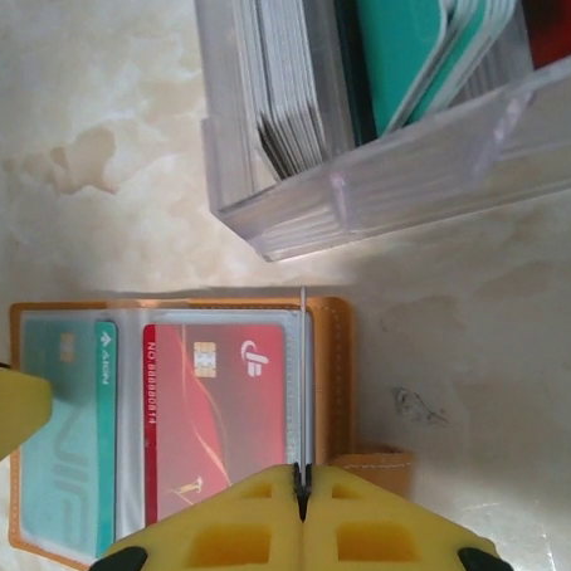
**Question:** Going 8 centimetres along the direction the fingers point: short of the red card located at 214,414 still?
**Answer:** no

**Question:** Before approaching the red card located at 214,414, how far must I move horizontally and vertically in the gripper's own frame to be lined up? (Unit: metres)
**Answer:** left 0.027 metres; down 0.023 metres

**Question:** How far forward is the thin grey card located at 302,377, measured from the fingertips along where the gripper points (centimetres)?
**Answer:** approximately 3.7 centimetres

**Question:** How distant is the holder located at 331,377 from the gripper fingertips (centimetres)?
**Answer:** approximately 4.3 centimetres

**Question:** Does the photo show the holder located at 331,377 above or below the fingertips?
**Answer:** above

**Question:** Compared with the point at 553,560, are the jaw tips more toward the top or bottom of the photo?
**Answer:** top

